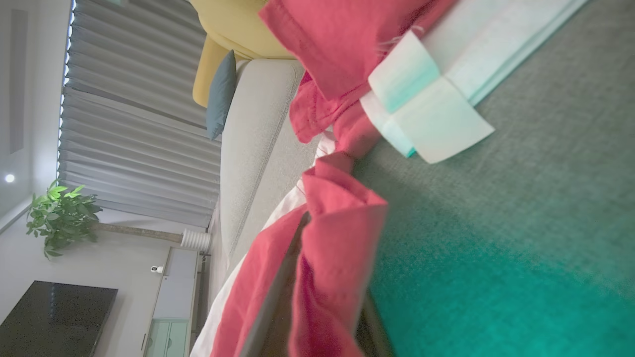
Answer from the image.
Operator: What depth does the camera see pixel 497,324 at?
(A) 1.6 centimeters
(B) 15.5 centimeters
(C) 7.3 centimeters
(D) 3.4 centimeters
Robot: (C)
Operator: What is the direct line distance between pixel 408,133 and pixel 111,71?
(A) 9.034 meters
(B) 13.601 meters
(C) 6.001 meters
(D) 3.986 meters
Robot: (D)
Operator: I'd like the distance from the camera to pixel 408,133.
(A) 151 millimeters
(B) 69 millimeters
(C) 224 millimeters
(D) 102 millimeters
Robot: (D)
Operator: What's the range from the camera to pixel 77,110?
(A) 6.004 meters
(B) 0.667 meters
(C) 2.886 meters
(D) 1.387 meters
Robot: (C)
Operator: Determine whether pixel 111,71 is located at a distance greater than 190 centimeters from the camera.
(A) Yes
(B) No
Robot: (A)
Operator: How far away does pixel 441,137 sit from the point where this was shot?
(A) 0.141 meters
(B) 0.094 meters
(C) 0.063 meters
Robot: (B)
